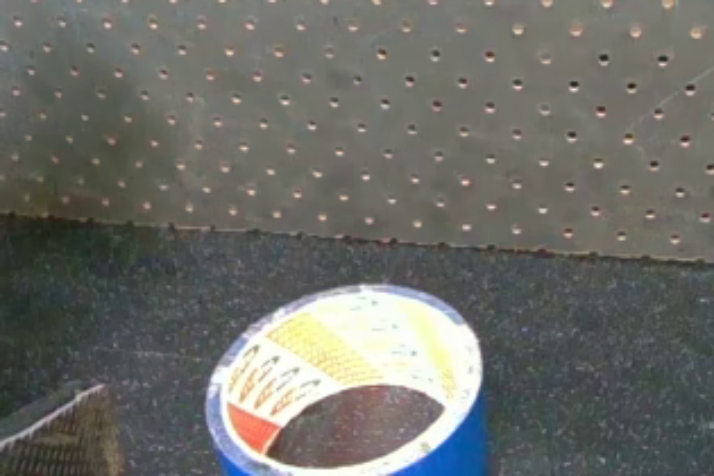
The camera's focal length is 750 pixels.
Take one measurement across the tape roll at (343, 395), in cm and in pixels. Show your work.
Physical size ~ 8.8 cm
Opposite edges: (209, 428), (484, 423)
Size in the image = sqrt((484 - 209)**2 + (428 - 423)**2) = 275 px
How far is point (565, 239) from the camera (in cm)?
37.5
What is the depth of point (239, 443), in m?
0.229
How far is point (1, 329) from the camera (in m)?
0.349
